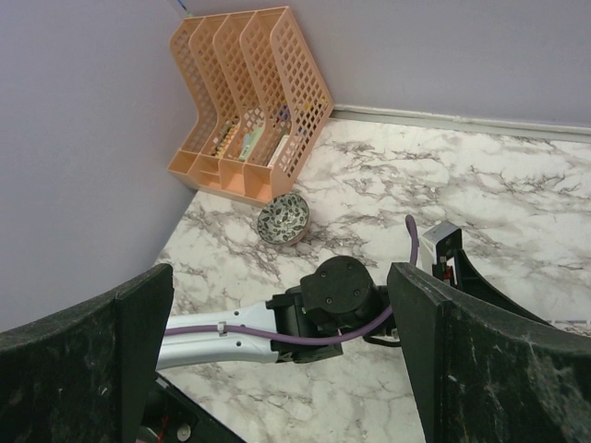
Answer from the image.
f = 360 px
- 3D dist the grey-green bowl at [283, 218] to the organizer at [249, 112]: 29.9 centimeters.
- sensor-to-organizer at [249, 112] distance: 90.4 centimeters.
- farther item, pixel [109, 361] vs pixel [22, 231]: Pixel [22, 231].
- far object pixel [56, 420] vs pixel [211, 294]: Pixel [211, 294].
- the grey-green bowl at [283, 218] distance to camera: 80.1 centimeters.
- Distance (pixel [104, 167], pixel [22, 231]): 20.7 centimeters.
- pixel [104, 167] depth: 81.7 centimeters.
